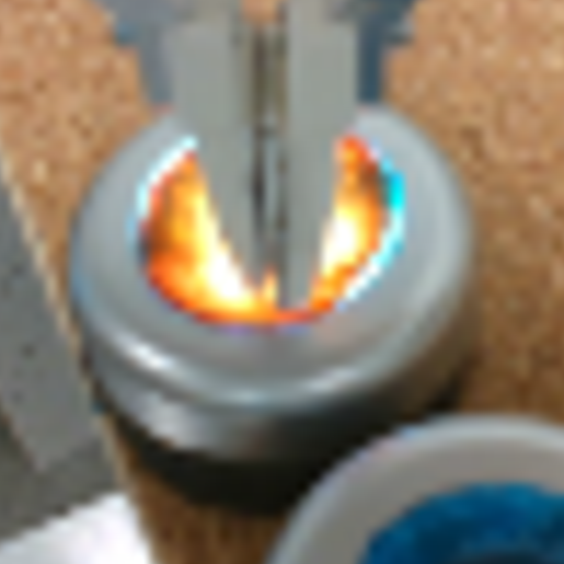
**does the camera sit more than 60cm from pixel (28, 51)**
No.

**If I'm looking through this camera, how far away is pixel (74, 235)? Report lengths in cm.**
20.0

**Please report the distance between the lens and pixel (270, 328). Report lengths in cm.**
18.4

**From the camera's point of view, is pixel (408, 535) or pixel (466, 132) farther away?**
pixel (466, 132)

**Camera-to-pixel (466, 74) range? Report lengths in cm.**
26.0

**Depth to pixel (477, 86), please. Report lengths in cm.**
25.7

**Please compute the straight-line distance between pixel (408, 535) and pixel (28, 51). Report lengths in cm.**
16.3

